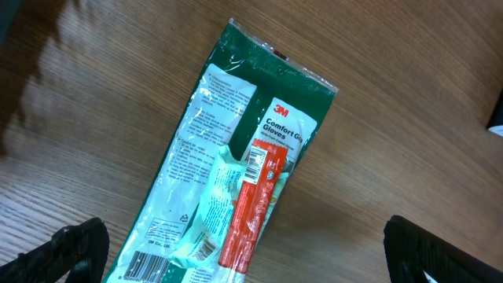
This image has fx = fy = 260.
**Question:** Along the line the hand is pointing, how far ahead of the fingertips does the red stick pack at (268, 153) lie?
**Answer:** 12.8 cm or so.

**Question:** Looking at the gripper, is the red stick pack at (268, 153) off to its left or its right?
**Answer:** For the red stick pack at (268, 153), it's right.

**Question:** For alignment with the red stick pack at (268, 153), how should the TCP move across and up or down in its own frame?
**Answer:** Move 1.4 cm to the right and 3.6 cm down.

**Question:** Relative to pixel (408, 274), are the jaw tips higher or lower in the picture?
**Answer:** The jaw tips are higher in the picture.

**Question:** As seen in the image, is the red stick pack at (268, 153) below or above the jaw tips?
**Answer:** In the image, the red stick pack at (268, 153) is above the jaw tips.

